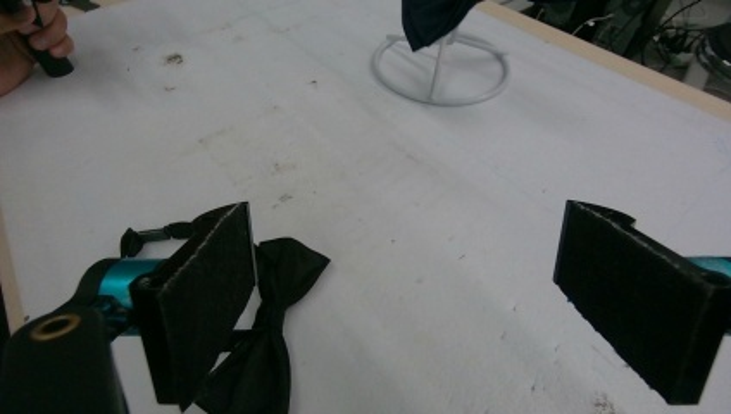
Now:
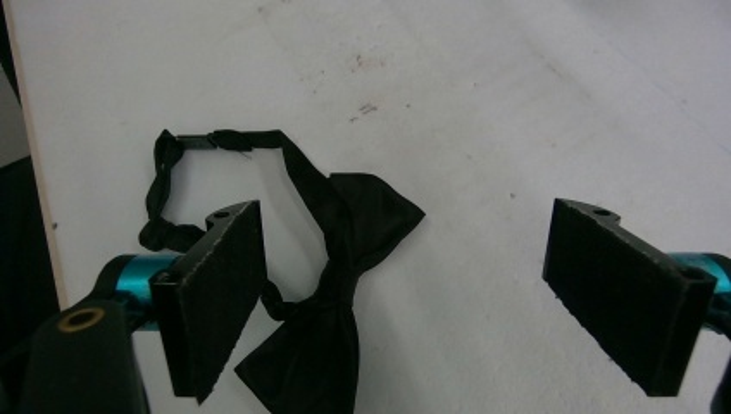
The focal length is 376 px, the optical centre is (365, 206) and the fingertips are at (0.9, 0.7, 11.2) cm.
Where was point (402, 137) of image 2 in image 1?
[311, 213]
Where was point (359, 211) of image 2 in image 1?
[280, 263]
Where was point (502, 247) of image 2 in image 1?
[389, 277]
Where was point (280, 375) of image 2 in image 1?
[229, 392]
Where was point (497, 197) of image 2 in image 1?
[382, 243]
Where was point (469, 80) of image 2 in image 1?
[356, 170]
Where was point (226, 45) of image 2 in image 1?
[175, 167]
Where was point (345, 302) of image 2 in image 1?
[275, 326]
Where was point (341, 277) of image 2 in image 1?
[271, 309]
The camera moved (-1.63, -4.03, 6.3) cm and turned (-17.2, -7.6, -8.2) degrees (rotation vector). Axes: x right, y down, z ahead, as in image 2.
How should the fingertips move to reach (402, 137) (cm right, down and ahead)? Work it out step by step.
In image 1: (311, 213)
Lens distortion: small
With the camera's turn undone = (311, 213) rotated by (17.2, 7.6, 8.2) degrees = (368, 93)
Shift in y = 93 - 137 = -44 px
Pixels from centre = 93 - 206 = -113 px
Depth = (focal length * move down - pixels from centre * move ahead) / shift = (376 * (-4.03) - (-113) * 6.3) / (-44) = (-1515.28 - (-711.9)) / (-44) = -803.38 / (-44) = 18.3 cm
Right of the camera = (x - centre x) * depth / focal length = (402 - 365) * 18.3 / 376 = 1.8 cm
Down from the camera = (y - centre y) * depth / focal length = (137 - 206) * 18.3 / 376 = -3.4 cm
Offset = (right, down, depth) - fingertips = (1.8, -3.4, 18.3) - (0.9, 0.7, 11.2) = (0.9, -4.1, 7.1) cm
Would the fingertips close on that exact spot? no
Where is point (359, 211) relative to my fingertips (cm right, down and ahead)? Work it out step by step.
In image 1: (280, 263)
Lens distortion: small
With the camera's turn undone = (280, 263) rotated by (17.2, 7.6, 8.2) degrees = (332, 140)
Shift in y = 140 - 211 = -71 px
Pixels from centre = 140 - 206 = -66 px
Depth = (focal length * move down - pixels from centre * move ahead) / shift = (376 * (-4.03) - (-66) * 6.3) / (-71) = (-1515.28 - (-415.8)) / (-71) = -1099.48 / (-71) = 15.5 cm
Right of the camera = (x - centre x) * depth / focal length = (359 - 365) * 15.5 / 376 = -0.2 cm
Down from the camera = (y - centre y) * depth / focal length = (211 - 206) * 15.5 / 376 = 0.2 cm
Offset = (right, down, depth) - fingertips = (-0.2, 0.2, 15.5) - (0.9, 0.7, 11.2) = (-1.1, -0.5, 4.3) cm
Would the fingertips close on that exact spot? no
